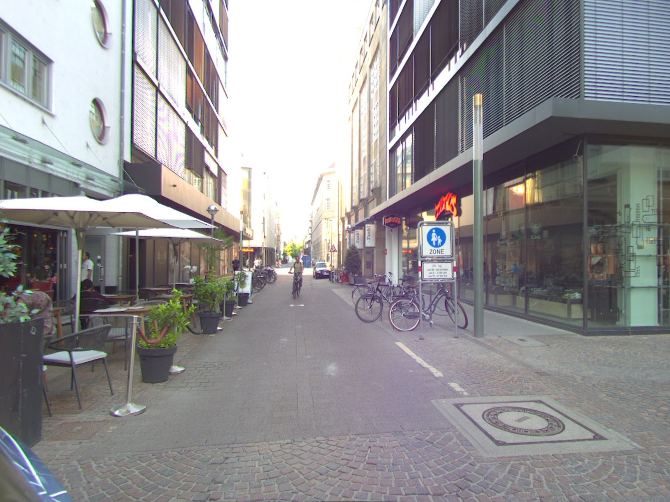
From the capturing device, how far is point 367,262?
103 ft

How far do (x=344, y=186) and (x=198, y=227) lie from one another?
3649 cm

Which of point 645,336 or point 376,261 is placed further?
point 376,261

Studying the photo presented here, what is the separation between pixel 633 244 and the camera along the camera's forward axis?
8338 millimetres

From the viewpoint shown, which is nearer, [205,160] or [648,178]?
[648,178]

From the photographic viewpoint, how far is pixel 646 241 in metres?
8.35

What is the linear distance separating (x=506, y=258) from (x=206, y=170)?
20837mm

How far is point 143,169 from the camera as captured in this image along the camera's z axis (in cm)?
1424

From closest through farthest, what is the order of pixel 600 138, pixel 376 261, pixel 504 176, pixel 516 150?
pixel 600 138 → pixel 516 150 → pixel 504 176 → pixel 376 261

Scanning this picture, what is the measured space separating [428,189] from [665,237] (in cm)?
743

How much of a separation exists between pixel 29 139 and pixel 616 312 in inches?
505

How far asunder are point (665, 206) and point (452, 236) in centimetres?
447

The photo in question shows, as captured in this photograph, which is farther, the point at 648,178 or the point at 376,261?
the point at 376,261

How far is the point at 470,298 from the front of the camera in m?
13.1

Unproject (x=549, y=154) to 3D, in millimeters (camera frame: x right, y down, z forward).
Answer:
(4978, -2174, 9457)

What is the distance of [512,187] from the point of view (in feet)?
42.7

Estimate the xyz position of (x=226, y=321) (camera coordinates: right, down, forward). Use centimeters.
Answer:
(-275, 174, 1078)

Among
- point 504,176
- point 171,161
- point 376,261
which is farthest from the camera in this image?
point 376,261

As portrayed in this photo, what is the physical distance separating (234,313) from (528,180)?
31.2ft

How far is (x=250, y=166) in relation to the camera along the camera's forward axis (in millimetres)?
70448

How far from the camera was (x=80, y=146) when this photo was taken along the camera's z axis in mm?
11558

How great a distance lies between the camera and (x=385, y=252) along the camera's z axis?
1052 inches

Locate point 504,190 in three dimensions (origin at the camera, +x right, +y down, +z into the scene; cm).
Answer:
(558, -192, 1345)
